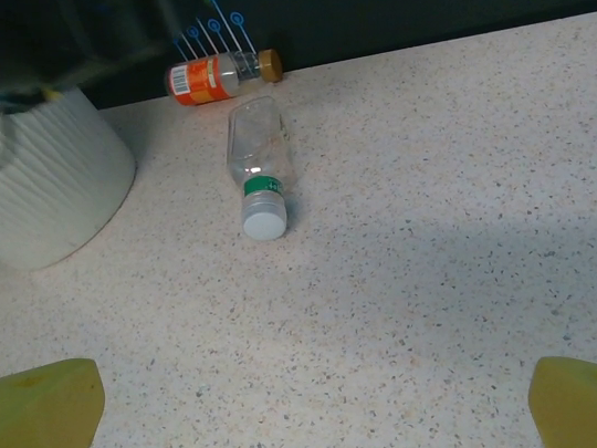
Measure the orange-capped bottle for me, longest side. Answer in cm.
Roughly 16.0 cm at its longest.
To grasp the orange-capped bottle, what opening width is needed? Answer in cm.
5.5 cm or so.
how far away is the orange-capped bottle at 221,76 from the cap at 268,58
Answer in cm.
About 6.7 cm, straight-line.
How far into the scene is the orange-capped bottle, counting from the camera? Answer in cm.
56.5 cm or so.
